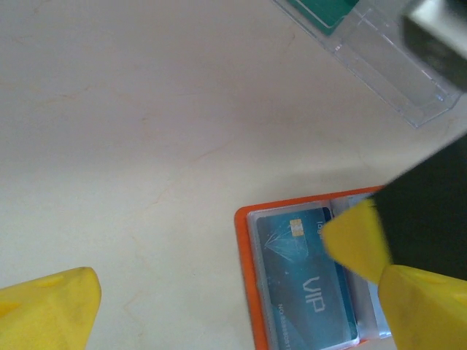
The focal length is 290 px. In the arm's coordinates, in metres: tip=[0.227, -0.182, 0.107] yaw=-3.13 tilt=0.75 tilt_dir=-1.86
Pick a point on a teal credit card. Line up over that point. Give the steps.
Teal credit card: at (325, 14)
Where the gripper would land: (199, 267)
Error right in the picture ≈ 0.098 m
Error up in the picture ≈ 0.202 m
Picture right, in the arm's axes = (cos(yaw), sin(yaw)) = (cos(-3.13), sin(-3.13)) = (-1.000, -0.012)
Picture up, in the arm's axes = (-sin(yaw), cos(yaw)) = (0.012, -1.000)
Move = error right × picture right + error up × picture up = 0.098 × (-1.000, -0.012) + 0.202 × (0.012, -1.000) = (-0.096, -0.203) m
Target = tip + move = (0.227, -0.182) + (-0.096, -0.203) = (0.131, -0.385) m
Distance to move = √((-0.096)² + (-0.203)²) = 0.225 m
Lined up before moving (within 0.02 m)? 0.225 ≥ 0.02, so no
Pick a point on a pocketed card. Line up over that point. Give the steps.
Pocketed card: at (307, 304)
Where the gripper would land: (199, 267)
Error right in the picture ≈ 0.068 m
Error up in the picture ≈ -0.023 m
Picture right, in the arm's axes = (cos(yaw), sin(yaw)) = (cos(-3.13), sin(-3.13)) = (-1.000, -0.012)
Picture up, in the arm's axes = (-sin(yaw), cos(yaw)) = (0.012, -1.000)
Move = error right × picture right + error up × picture up = 0.068 × (-1.000, -0.012) + (-0.023) × (0.012, -1.000) = (-0.068, 0.022) m
Target = tip + move = (0.227, -0.182) + (-0.068, 0.022) = (0.159, -0.160) m
Distance to move = √((-0.068)² + 0.022²) = 0.071 m
Lined up before moving (within 0.02 m)? 0.071 ≥ 0.02, so no
